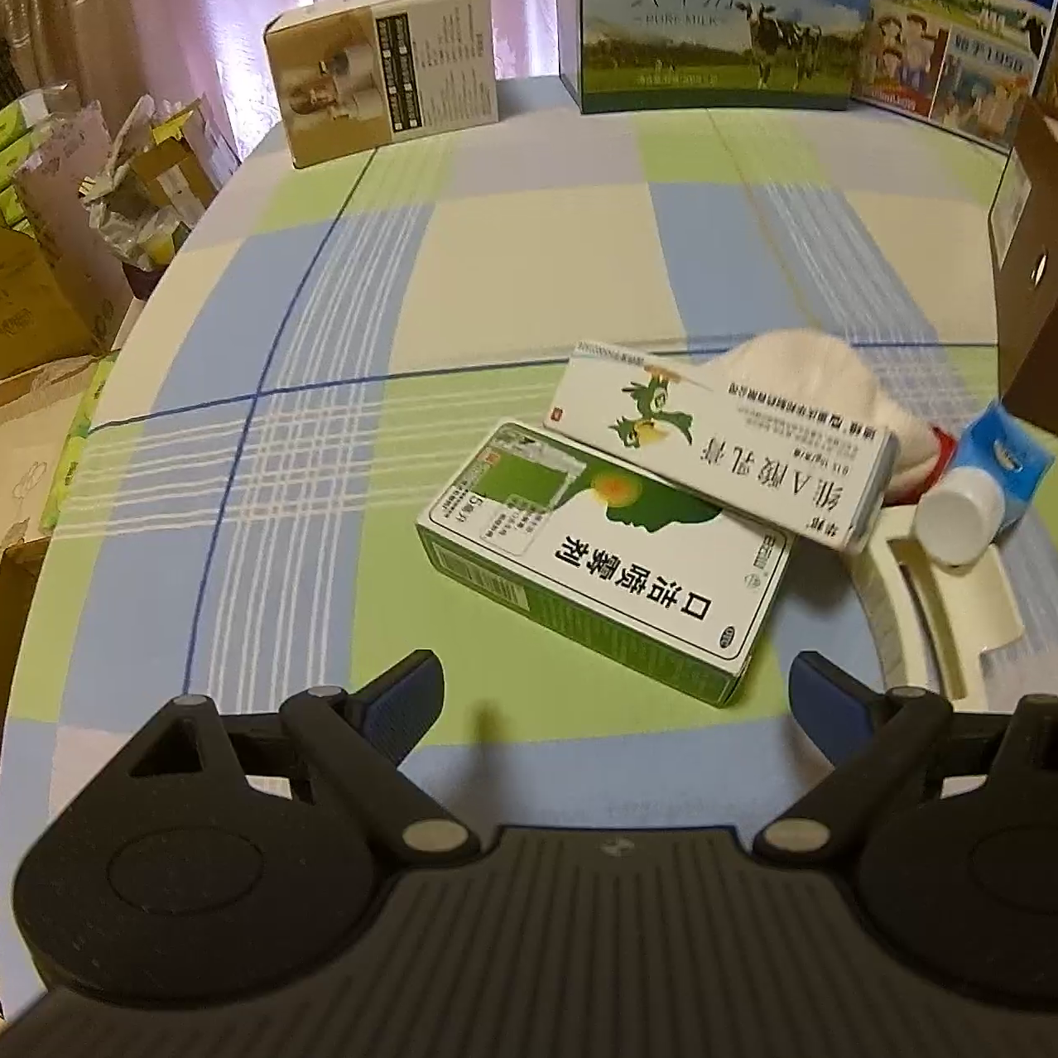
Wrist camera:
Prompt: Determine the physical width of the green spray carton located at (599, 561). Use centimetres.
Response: 5.9 cm

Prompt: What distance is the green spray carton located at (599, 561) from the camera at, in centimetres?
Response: 19.0 cm

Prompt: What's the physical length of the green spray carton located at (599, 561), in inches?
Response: 4.4 in

